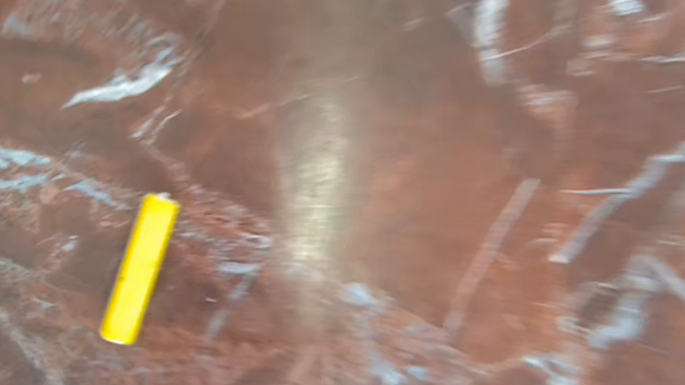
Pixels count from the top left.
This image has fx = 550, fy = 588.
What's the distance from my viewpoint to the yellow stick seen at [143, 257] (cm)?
16.3 cm
